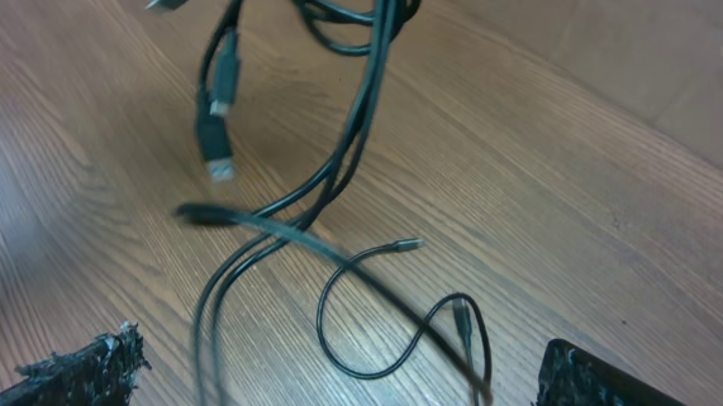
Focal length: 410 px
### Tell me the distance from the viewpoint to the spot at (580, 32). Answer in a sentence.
The spot at (580, 32) has a depth from the camera of 50.1 centimetres.

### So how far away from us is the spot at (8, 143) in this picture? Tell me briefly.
The spot at (8, 143) is at a depth of 51.1 centimetres.

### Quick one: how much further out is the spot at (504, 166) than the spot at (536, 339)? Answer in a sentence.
The front-to-back separation from the spot at (536, 339) back to the spot at (504, 166) is 9.1 centimetres.

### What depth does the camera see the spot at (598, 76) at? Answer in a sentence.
As far as I can tell, the spot at (598, 76) is 51.7 centimetres from the camera.

